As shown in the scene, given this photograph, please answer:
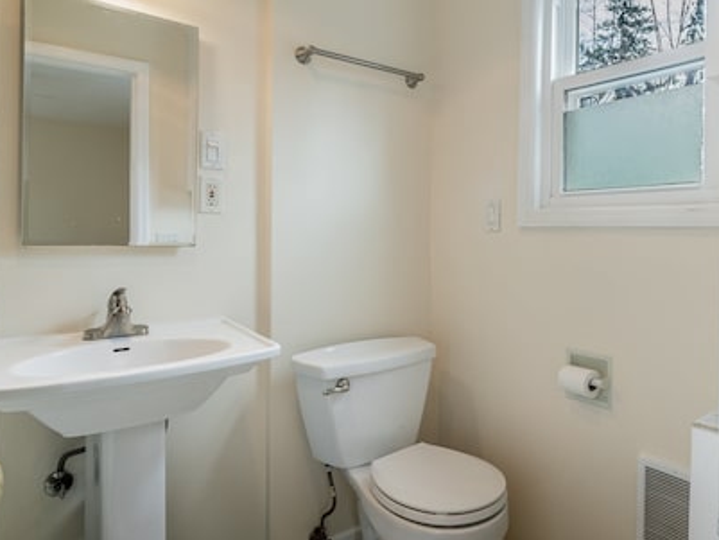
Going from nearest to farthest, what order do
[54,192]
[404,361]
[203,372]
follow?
[203,372]
[54,192]
[404,361]

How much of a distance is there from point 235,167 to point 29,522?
3.68ft

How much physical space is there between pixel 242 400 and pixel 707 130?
63.8 inches

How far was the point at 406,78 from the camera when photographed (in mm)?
1952

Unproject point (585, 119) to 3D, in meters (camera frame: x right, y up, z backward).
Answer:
(0.75, 0.50, -1.55)

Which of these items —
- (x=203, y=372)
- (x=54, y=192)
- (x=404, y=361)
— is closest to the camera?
(x=203, y=372)

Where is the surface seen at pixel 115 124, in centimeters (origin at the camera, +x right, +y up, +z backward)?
(-69, 43, -157)

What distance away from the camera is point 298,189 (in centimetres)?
180

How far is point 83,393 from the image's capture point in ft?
3.80

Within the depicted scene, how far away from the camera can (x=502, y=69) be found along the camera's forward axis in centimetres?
172

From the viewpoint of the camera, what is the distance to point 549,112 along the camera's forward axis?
5.33 ft

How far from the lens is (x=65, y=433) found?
1226 mm

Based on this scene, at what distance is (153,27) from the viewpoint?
1573mm

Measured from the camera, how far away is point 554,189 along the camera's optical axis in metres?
1.64

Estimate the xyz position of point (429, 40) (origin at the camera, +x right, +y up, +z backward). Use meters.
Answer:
(0.30, 0.96, -2.04)

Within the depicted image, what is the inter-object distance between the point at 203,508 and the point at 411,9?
6.41ft

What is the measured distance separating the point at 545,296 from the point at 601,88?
70 cm

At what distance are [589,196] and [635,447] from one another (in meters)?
0.76

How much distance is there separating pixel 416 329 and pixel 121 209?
1147mm

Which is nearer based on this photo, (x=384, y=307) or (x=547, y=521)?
(x=547, y=521)

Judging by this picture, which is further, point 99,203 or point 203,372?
point 99,203

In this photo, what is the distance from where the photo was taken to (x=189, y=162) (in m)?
1.65

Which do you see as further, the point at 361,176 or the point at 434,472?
the point at 361,176
